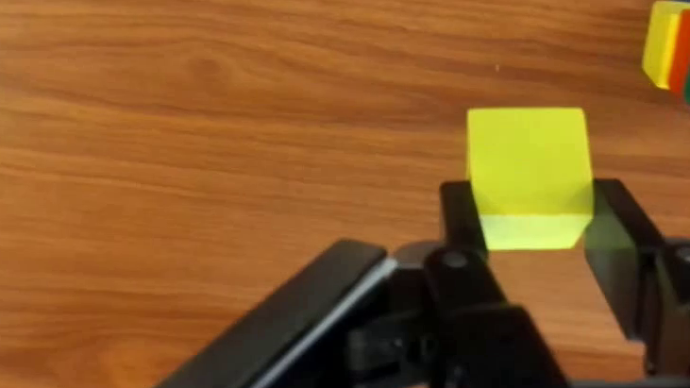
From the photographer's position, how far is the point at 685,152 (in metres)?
0.308

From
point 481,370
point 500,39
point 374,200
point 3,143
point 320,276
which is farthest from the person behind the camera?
point 3,143

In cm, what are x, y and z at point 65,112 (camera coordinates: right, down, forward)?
(-14.1, -4.2, 37.1)

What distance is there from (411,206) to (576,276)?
0.302ft

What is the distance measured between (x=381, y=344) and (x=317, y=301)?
1.5cm

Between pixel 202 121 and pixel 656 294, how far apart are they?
0.271m

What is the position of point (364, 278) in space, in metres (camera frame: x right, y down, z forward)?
(0.004, 0.014, 0.118)

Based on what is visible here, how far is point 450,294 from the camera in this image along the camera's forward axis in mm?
114

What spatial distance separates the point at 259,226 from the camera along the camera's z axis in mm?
374

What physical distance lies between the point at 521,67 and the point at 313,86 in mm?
99

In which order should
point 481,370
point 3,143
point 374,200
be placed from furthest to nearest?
1. point 3,143
2. point 374,200
3. point 481,370

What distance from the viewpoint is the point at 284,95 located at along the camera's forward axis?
34.1 centimetres

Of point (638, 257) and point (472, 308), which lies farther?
point (638, 257)

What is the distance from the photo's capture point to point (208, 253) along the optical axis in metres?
0.388

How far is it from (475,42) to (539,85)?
0.118 ft

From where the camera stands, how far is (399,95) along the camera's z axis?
328 millimetres

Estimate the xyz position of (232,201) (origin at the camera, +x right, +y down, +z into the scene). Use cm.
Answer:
(-5.8, 0.4, 37.2)

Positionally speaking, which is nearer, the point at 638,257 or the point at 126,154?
the point at 638,257

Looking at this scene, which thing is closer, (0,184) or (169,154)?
(169,154)

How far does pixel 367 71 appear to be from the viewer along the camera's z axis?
1.071 feet

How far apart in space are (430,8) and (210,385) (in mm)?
245

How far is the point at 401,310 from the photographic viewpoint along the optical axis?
12.0 cm

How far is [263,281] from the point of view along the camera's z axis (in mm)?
388
